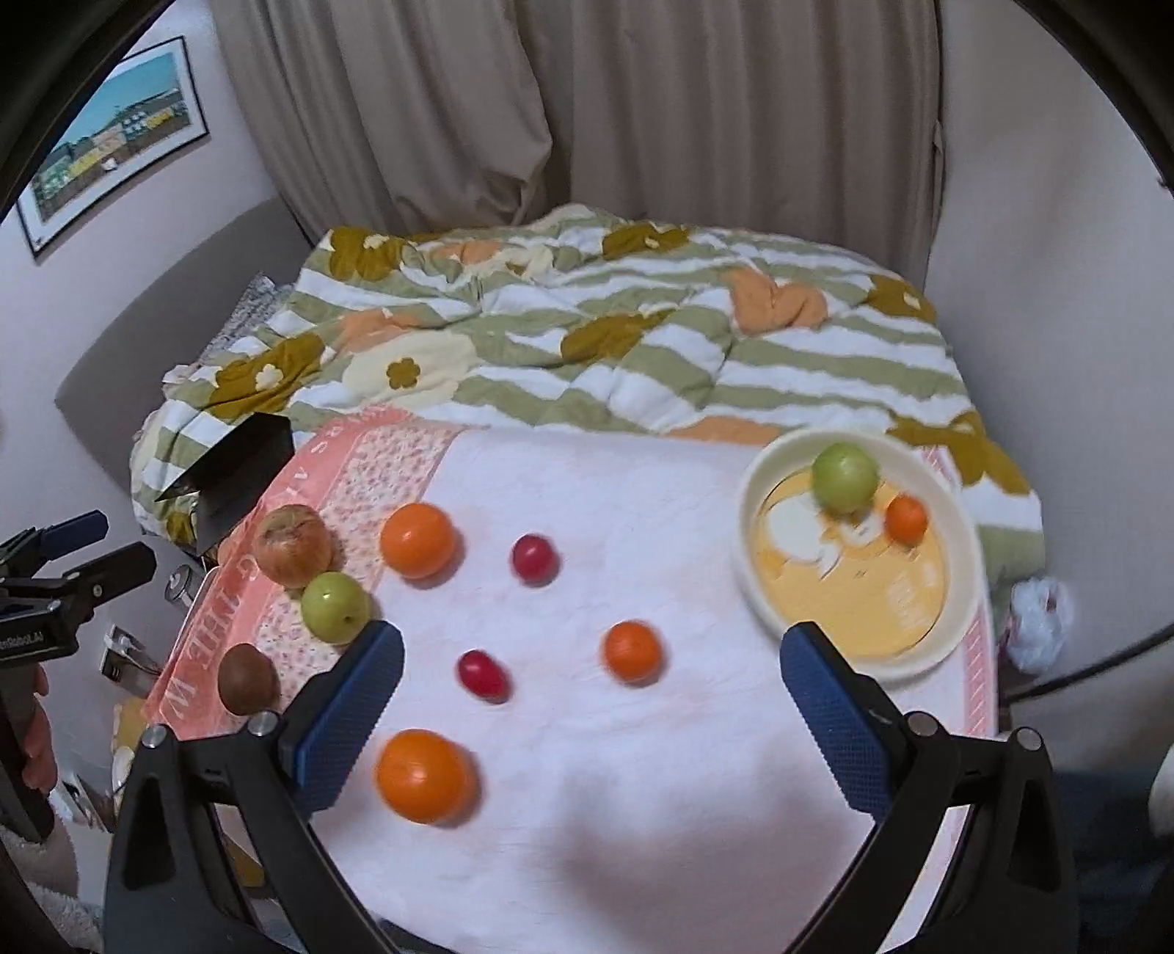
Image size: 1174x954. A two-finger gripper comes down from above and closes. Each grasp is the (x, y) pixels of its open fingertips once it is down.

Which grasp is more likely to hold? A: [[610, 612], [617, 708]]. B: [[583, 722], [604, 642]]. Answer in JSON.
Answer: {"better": "A", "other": "finger_hits_object"}

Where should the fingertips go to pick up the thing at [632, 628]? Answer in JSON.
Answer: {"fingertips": [[587, 663], [677, 651]]}

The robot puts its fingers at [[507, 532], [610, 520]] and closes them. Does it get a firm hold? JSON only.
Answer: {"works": false, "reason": "misses"}

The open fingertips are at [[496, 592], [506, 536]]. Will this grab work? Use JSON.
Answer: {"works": false, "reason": "slips"}

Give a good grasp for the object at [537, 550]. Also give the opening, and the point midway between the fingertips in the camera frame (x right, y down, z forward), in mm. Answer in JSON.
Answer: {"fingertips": [[501, 580], [569, 548]], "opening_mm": 54, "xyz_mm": [-37, 45, 317]}

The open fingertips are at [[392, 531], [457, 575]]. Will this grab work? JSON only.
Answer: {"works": true}

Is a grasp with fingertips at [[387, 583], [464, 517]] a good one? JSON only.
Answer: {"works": true}

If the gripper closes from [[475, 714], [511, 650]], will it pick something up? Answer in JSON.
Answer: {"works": true}

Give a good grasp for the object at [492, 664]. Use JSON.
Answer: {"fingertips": [[463, 707], [508, 652]]}

